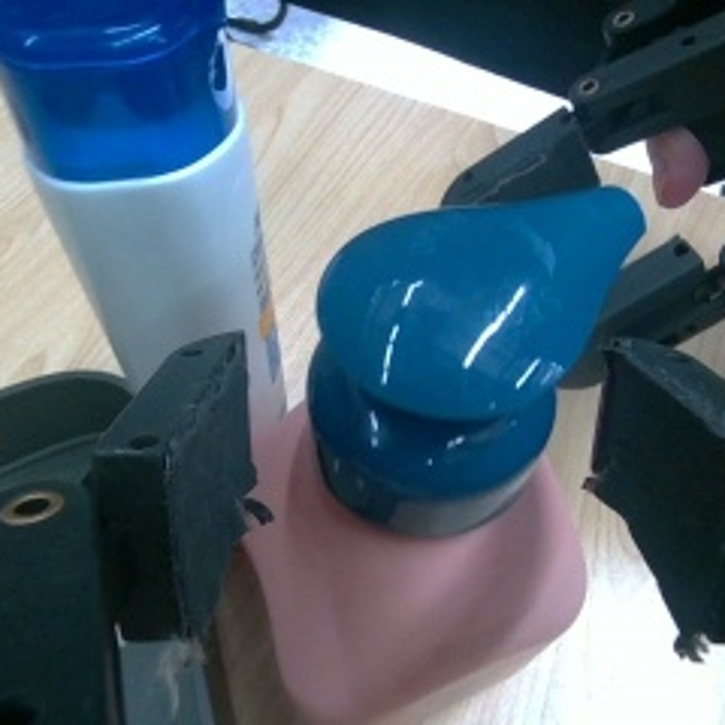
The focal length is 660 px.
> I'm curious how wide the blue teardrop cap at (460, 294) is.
3.8 centimetres
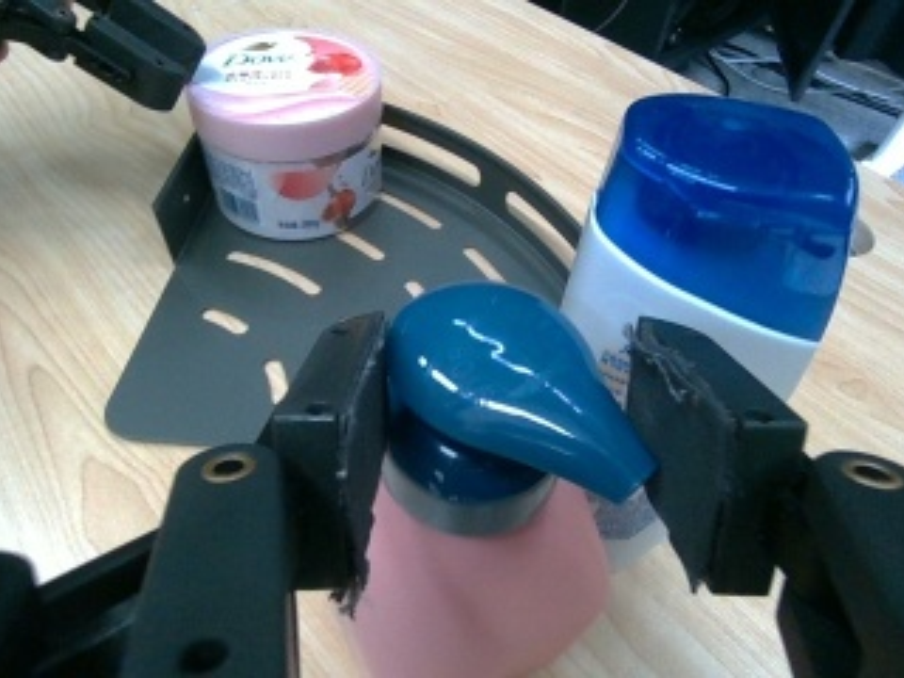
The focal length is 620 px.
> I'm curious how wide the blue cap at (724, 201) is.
4.3 centimetres
